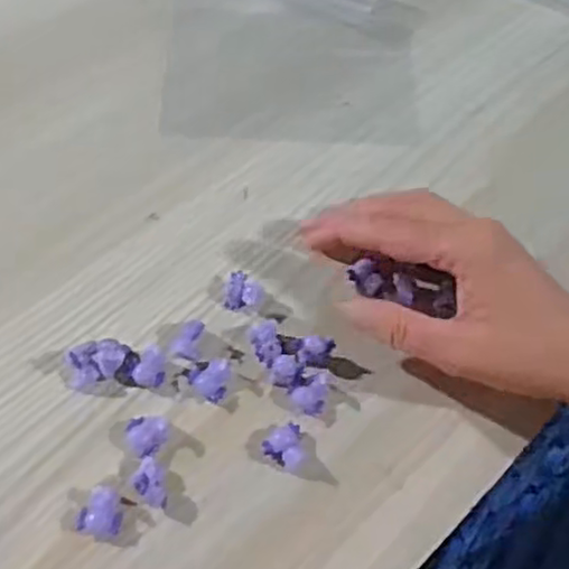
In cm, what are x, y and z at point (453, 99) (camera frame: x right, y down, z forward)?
(10.6, -11.7, 46.5)

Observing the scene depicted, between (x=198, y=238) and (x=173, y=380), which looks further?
(x=198, y=238)

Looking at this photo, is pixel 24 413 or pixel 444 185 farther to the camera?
pixel 444 185

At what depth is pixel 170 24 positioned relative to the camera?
0.470 meters

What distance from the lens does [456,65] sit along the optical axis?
478 millimetres

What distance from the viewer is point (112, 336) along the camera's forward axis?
0.370 metres

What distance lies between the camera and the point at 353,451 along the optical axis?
1.163 ft

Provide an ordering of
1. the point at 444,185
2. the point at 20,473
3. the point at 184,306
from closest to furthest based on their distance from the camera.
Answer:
the point at 20,473 → the point at 184,306 → the point at 444,185

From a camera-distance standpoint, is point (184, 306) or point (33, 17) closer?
point (184, 306)

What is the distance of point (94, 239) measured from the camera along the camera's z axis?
395 millimetres

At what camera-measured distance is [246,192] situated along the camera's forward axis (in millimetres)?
418

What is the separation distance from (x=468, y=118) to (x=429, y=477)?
0.736 feet

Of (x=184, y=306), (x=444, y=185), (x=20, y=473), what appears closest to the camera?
(x=20, y=473)

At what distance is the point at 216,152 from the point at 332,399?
158 mm

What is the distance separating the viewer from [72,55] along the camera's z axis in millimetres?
452

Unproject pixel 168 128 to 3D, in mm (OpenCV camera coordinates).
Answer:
(-68, -92, 434)

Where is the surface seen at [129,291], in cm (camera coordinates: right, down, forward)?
(-7.9, 0.3, 38.5)

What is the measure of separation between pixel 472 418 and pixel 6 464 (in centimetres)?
21.7

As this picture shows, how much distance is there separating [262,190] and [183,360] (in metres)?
0.109

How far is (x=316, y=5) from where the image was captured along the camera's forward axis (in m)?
0.486

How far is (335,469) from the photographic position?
0.349 m

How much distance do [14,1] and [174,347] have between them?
26.4 centimetres

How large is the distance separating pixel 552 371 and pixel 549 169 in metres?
0.158
